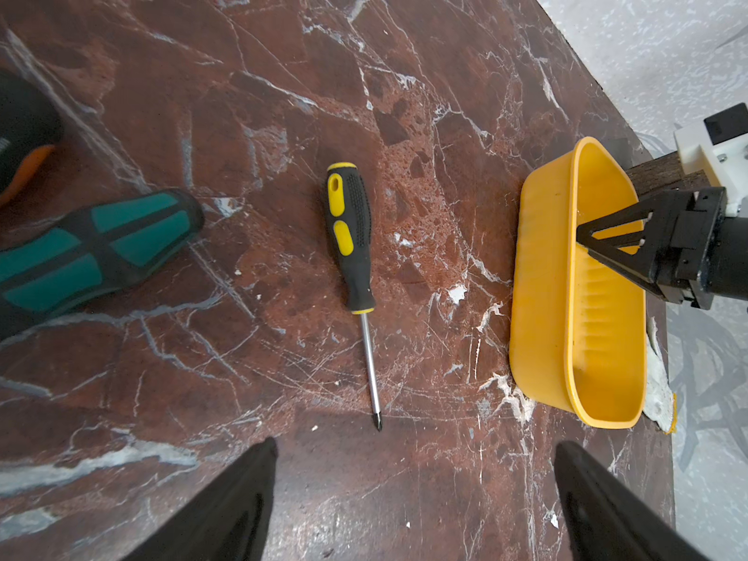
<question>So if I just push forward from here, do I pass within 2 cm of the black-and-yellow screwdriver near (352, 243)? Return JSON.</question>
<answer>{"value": false}</answer>
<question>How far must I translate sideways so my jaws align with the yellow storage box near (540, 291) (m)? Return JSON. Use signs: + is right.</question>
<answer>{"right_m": 0.110}</answer>
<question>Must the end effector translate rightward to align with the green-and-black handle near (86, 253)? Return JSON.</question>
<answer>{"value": false}</answer>
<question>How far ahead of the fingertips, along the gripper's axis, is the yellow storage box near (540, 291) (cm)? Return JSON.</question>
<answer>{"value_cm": 17.7}</answer>
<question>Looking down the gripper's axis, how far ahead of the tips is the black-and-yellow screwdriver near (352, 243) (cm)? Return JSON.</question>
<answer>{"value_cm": 11.1}</answer>
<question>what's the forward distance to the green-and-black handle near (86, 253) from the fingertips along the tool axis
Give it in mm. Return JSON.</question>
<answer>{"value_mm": 40}</answer>
